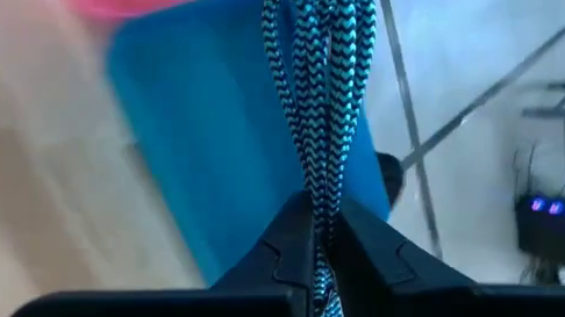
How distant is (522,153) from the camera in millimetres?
2948

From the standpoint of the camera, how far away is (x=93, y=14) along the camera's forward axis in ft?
0.84

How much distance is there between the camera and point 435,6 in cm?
200.5

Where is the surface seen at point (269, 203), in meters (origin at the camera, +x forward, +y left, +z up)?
(0.371, 0.013, -0.044)

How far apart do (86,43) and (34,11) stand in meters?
0.03

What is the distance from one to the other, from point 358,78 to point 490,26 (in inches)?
110.52

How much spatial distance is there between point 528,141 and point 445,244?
52.65 inches

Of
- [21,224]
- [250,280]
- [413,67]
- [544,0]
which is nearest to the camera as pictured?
[250,280]

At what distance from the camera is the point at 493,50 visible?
247.2 cm

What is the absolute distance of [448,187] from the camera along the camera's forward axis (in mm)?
2305

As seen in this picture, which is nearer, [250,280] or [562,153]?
[250,280]

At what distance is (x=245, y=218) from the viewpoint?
0.36 metres

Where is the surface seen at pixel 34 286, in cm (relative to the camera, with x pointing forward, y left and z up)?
(25.8, 16.7, -8.6)

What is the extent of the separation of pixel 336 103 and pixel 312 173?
0.061ft

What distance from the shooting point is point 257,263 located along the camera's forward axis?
0.218 feet

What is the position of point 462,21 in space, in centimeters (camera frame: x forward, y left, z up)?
(218.8, -107.4, 82.0)

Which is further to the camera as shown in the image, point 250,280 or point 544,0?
point 544,0

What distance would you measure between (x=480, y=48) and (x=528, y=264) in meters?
2.04

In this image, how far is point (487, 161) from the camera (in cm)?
258.8

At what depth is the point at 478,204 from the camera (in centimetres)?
256.8

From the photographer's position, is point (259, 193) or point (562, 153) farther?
point (562, 153)

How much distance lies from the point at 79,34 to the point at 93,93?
1.60 inches

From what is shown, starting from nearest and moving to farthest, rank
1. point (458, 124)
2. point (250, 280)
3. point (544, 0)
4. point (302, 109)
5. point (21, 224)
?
point (250, 280) → point (302, 109) → point (21, 224) → point (458, 124) → point (544, 0)
